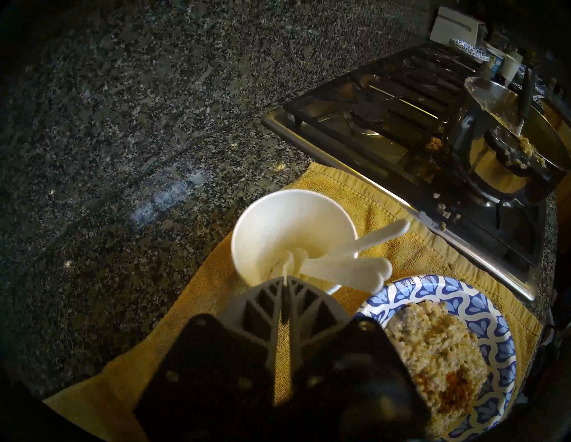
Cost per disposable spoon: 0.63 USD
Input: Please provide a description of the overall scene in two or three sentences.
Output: The photo shows a dark speckled kitchen countertop beside a gas stove, with a metal pot resting on the stove. A yellow-brown cloth lies on the counter, holding a white cup with pale utensils inside and a blue and white patterned plate of food. The dark jaws of a gripper extend into the view from the bottom edge.
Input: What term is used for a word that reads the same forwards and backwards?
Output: Such a word is called a palindrome.
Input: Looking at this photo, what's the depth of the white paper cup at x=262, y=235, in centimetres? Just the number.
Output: 17.6
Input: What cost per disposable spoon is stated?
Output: The stated cost per disposable spoon is 0.63 USD.
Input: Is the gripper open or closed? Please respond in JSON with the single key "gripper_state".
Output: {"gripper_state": "closed"}
